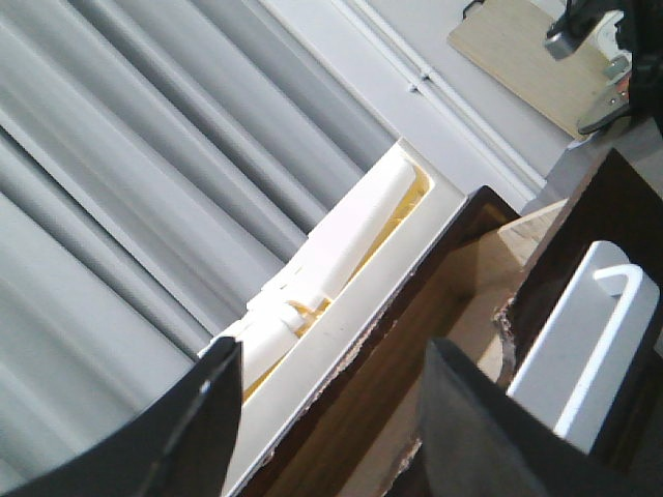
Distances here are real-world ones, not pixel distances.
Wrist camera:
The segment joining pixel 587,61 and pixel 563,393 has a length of 123.6 centimeters.
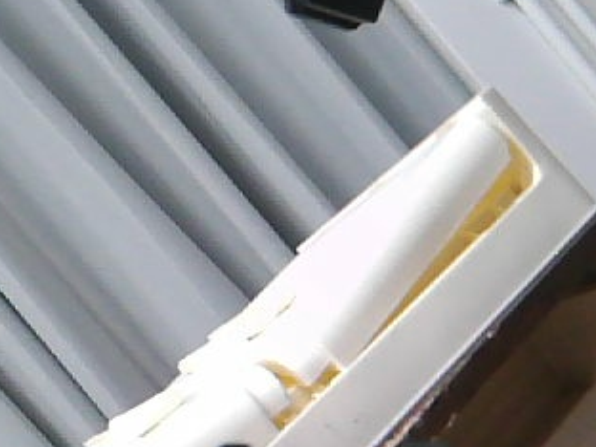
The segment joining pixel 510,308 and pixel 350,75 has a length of 71.8 centimeters.
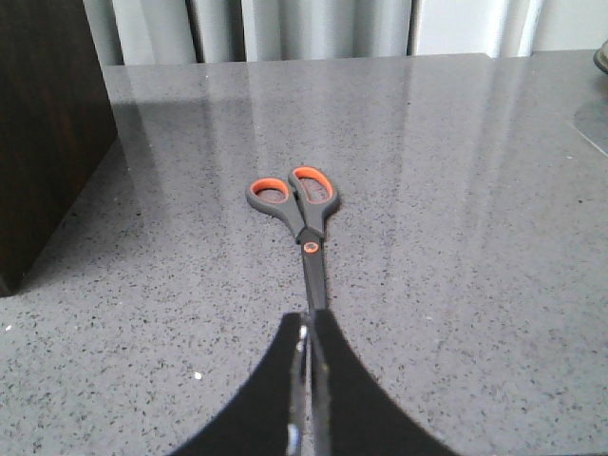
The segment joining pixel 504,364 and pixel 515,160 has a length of 26.0 centimeters.
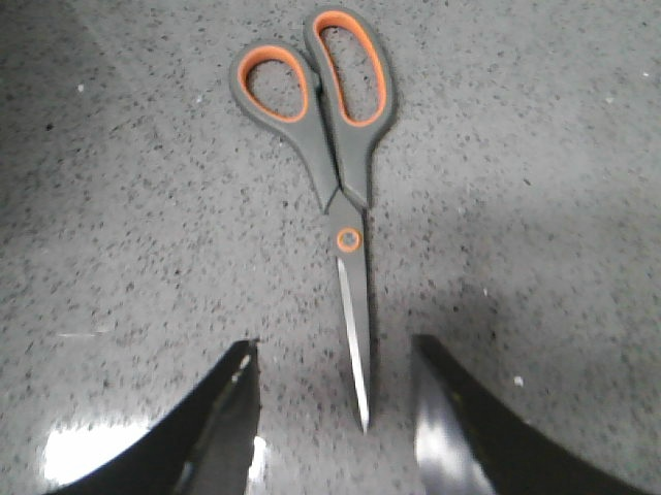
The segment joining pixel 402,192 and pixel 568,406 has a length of 12.2 centimeters.
